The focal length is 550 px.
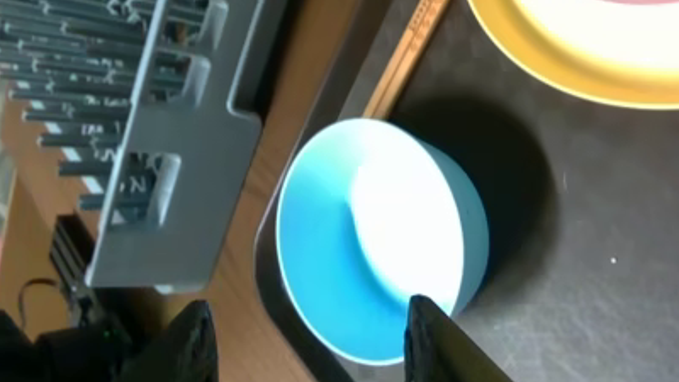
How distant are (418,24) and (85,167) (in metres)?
0.311

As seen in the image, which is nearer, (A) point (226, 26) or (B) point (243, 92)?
(A) point (226, 26)

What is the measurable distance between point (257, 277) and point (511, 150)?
0.195 metres

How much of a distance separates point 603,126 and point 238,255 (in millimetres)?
274

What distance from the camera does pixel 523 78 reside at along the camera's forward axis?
0.266 metres

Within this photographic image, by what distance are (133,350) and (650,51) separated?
45.5cm

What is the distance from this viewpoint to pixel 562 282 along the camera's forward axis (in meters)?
0.258

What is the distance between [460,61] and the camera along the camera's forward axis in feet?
0.942

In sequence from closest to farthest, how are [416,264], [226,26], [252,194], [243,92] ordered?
[416,264], [226,26], [243,92], [252,194]

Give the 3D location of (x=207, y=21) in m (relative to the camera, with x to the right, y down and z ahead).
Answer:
(-0.084, -0.108, 0.336)

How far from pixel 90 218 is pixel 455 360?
604 millimetres

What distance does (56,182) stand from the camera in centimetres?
67.4

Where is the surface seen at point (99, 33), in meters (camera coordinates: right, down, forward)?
(-0.205, -0.134, 0.446)

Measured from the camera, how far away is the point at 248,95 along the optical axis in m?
0.389

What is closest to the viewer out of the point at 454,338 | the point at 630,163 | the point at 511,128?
the point at 454,338

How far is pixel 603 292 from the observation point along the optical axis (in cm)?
24.7

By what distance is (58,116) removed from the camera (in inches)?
19.81

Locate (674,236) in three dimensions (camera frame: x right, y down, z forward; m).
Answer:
(0.131, 0.017, 0.228)

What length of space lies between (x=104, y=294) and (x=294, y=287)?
321 mm

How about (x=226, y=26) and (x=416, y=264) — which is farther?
(x=226, y=26)

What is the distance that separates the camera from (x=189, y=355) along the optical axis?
81 millimetres

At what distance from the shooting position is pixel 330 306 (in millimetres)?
309

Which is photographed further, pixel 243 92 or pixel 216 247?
pixel 216 247
